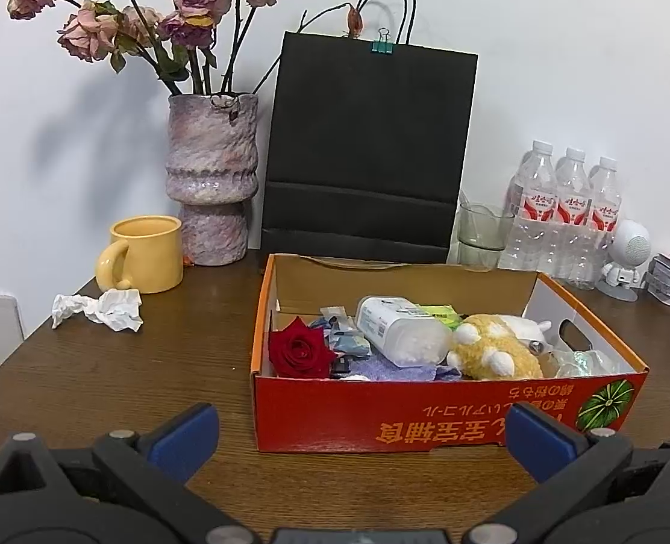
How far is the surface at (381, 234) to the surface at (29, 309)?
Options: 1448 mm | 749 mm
749 mm
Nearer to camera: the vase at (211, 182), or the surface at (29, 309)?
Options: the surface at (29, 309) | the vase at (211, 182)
the vase at (211, 182)
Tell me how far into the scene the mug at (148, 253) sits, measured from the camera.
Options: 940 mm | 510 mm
510 mm
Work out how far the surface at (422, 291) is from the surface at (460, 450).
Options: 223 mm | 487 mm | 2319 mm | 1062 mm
223 mm
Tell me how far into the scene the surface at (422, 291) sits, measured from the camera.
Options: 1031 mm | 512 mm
512 mm
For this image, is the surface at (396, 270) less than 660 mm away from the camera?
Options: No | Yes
Yes
